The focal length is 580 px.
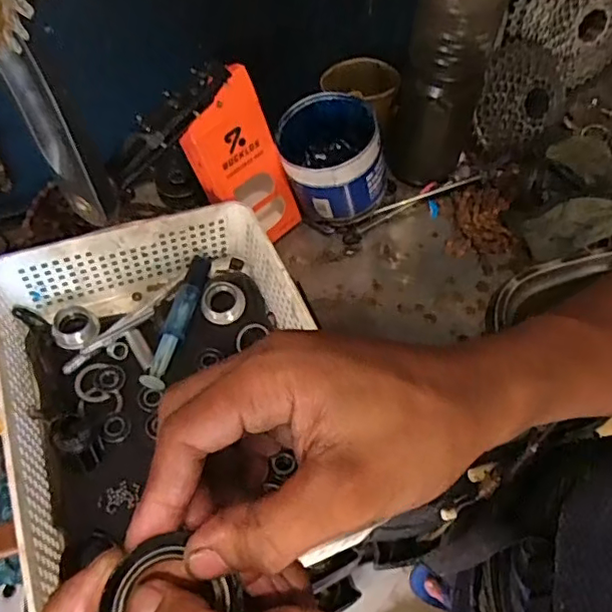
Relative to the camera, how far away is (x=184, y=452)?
0.20 metres

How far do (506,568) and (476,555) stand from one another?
5.2 cm

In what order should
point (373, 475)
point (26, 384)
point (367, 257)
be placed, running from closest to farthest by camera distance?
1. point (373, 475)
2. point (26, 384)
3. point (367, 257)

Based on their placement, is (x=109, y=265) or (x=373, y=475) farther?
(x=109, y=265)

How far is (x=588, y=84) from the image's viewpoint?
70.3cm

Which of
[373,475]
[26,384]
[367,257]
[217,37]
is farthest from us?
[367,257]

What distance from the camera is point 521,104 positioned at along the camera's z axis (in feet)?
2.03

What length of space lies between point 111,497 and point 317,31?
467mm

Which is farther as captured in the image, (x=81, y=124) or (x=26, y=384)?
(x=81, y=124)

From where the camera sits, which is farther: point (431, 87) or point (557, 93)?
point (557, 93)

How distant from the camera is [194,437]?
0.664 ft

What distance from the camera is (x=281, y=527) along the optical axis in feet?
0.64

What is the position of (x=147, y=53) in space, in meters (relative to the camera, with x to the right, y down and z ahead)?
(-0.149, -0.238, 0.542)

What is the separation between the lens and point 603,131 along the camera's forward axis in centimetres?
68.4

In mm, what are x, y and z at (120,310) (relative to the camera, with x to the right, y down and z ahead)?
(-188, 5, 583)

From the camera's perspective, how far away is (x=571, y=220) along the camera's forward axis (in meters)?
0.59

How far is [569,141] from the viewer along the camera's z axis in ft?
2.10

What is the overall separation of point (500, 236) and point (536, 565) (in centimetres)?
34.8

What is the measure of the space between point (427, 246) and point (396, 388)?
449 millimetres

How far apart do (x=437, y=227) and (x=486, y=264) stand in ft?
0.23

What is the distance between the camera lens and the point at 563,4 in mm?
615

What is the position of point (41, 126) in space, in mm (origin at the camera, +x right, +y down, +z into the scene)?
(-137, -93, 298)

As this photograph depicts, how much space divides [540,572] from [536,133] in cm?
46.1
